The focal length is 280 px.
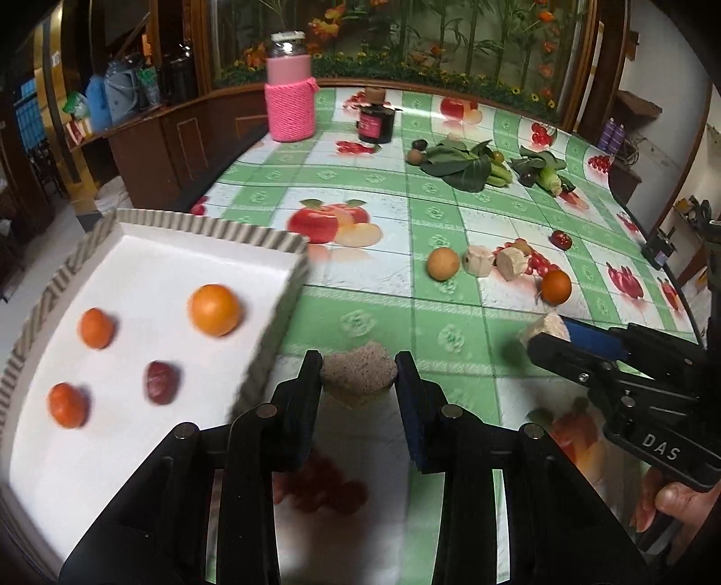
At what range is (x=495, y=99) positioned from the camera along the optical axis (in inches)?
37.61

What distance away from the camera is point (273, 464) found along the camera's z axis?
2.64 inches

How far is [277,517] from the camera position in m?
0.11

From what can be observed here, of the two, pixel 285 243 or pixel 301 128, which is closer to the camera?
pixel 285 243

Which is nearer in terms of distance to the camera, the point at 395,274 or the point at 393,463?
the point at 393,463

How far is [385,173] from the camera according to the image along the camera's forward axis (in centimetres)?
33.1

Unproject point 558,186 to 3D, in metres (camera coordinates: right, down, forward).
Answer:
(0.322, -0.172, 0.335)

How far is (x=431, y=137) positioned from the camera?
1.442 feet

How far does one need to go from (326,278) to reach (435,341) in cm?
9.5

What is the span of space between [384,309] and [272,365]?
8.8 centimetres

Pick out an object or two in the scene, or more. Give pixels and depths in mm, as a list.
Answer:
- fruit-print tablecloth (450, 215): 281 mm
- grey-brown sugarcane chunk (359, 376): 110 mm
- white striped tray (270, 356): 156 mm

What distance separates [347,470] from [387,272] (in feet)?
0.49

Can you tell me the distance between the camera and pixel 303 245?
0.18 meters

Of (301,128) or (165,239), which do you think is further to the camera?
(301,128)

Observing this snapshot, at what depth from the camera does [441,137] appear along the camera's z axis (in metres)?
0.44

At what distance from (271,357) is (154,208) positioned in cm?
161.9

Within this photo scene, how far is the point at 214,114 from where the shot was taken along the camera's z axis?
3.264 ft

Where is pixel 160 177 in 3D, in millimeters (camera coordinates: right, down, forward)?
(-1011, -603, 1071)
